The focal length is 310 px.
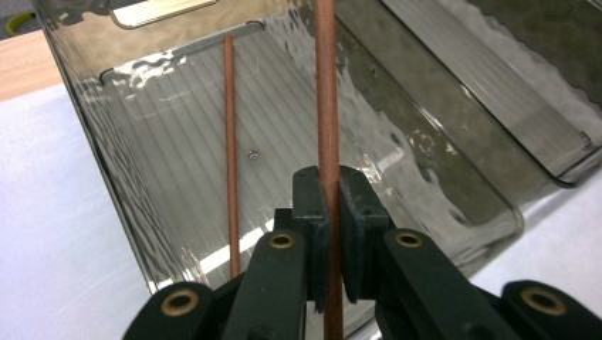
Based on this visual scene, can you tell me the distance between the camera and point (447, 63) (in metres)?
0.288

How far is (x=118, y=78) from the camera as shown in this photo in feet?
0.808

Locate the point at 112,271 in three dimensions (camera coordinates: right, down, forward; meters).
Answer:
(-0.115, 0.062, 0.186)

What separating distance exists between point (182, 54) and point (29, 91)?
121 millimetres

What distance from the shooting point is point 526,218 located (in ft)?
0.741

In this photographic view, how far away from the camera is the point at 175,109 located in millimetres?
239

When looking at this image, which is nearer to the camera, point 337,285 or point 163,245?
point 337,285

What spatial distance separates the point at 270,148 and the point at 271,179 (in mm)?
26

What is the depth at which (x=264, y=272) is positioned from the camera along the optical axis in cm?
6.2

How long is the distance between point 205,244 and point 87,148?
0.377 ft

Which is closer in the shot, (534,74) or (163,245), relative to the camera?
(163,245)

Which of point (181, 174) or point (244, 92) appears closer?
point (181, 174)

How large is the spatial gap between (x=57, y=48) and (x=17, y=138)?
0.100 meters

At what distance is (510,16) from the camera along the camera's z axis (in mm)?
275

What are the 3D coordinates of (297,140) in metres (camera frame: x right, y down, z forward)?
(-0.003, -0.023, 0.237)

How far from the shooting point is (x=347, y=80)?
8.60 inches

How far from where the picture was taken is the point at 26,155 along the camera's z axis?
214 mm

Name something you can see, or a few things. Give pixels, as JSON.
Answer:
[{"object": "clear bin", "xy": [176, 128]}, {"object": "chopstick", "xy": [327, 91]}]
